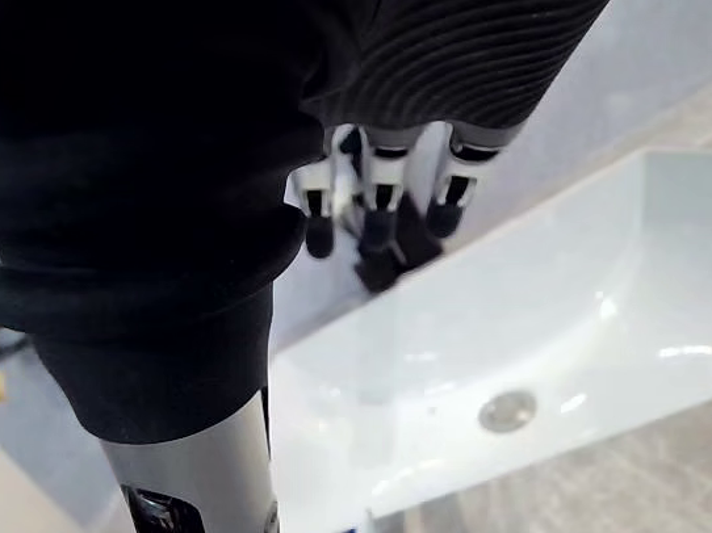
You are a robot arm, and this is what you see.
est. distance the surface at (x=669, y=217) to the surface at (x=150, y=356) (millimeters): 361
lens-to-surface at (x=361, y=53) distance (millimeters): 70
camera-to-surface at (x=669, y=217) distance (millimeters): 297
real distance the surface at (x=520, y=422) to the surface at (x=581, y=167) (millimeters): 264
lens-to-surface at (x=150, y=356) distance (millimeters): 59
